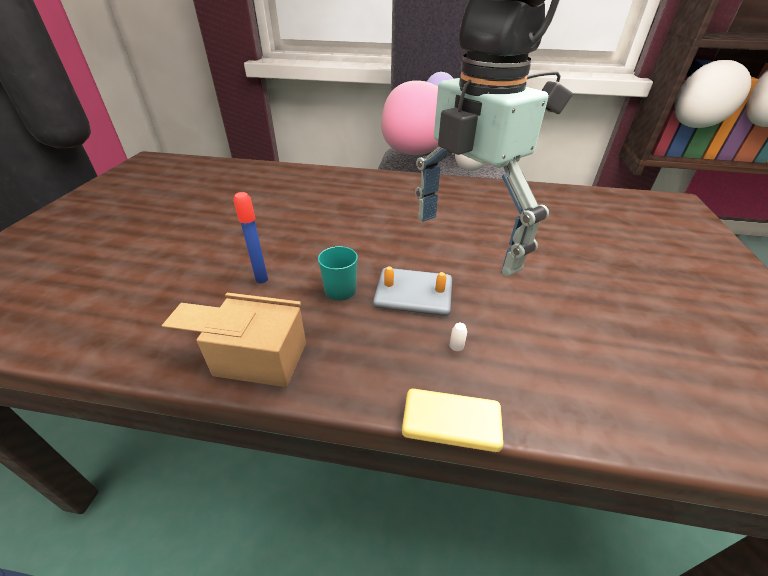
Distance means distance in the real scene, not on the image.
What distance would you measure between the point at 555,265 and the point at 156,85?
8.644ft

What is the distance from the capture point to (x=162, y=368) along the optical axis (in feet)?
1.96

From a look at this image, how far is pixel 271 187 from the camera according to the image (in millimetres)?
1080

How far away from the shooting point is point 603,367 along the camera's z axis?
1.988ft

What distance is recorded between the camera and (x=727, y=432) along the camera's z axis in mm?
523

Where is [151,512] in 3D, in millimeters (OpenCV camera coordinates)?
(-671, 648, 1118)

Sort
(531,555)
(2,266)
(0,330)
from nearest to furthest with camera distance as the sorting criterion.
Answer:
(0,330) → (2,266) → (531,555)

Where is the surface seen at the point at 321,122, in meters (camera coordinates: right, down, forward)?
(-0.379, -1.003, 2.350)

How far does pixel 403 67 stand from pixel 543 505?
169.3cm

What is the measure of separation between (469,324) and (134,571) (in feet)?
3.60

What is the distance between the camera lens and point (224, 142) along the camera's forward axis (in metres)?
2.54

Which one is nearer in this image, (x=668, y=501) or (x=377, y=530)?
(x=668, y=501)

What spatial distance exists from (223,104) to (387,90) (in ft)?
3.11

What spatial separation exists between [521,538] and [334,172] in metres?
1.17

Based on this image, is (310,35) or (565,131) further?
(565,131)

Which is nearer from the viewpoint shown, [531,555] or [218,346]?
[218,346]

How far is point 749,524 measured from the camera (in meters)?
0.53

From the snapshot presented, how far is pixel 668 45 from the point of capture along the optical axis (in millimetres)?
1690

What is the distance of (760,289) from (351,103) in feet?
6.76

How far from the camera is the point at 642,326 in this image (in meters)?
0.68

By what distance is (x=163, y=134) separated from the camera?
8.446ft

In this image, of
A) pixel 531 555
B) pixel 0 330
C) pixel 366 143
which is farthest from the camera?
pixel 366 143

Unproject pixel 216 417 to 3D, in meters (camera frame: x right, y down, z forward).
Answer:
(-0.246, 0.190, 0.569)
